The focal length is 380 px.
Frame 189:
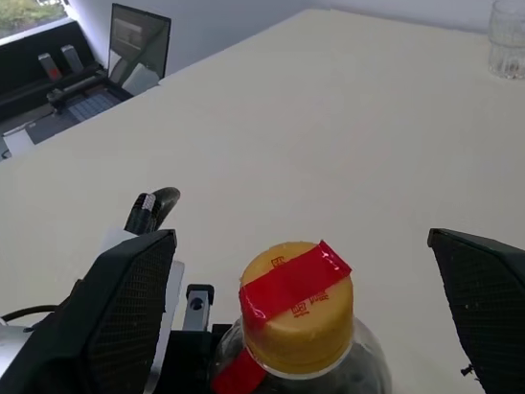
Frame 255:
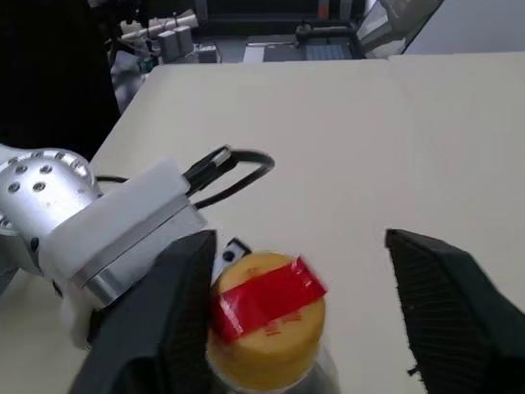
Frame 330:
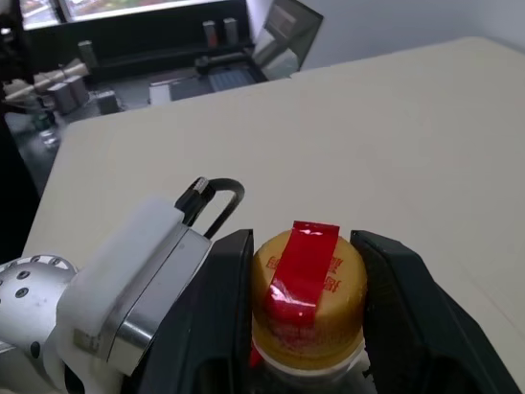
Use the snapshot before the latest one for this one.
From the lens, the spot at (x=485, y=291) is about 6.9 cm away.
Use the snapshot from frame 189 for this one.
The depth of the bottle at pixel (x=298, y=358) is 8.9 cm.
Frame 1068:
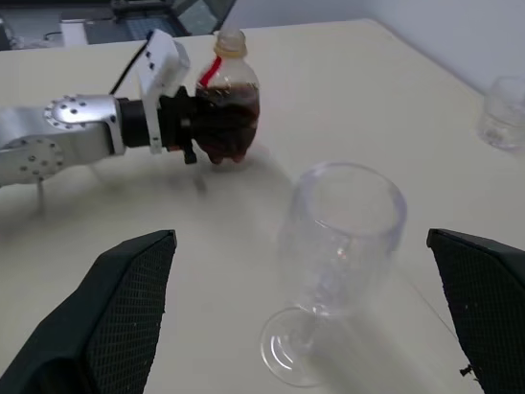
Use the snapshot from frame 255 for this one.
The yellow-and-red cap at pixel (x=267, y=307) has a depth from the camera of 8.7 cm.
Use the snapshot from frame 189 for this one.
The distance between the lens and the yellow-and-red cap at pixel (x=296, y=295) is 9.3 cm.
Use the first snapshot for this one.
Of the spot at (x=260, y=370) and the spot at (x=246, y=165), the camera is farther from the spot at (x=246, y=165).
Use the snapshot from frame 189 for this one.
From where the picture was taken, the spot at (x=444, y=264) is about 9.6 cm away.
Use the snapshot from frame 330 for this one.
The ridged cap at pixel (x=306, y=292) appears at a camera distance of 7.9 cm.
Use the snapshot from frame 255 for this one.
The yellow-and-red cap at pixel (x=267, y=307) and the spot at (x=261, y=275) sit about 0.8 cm from each other.
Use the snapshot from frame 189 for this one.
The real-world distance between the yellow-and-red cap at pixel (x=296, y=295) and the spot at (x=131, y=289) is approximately 4.0 cm.
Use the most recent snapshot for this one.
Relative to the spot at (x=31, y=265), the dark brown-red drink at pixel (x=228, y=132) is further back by 7.5 cm.
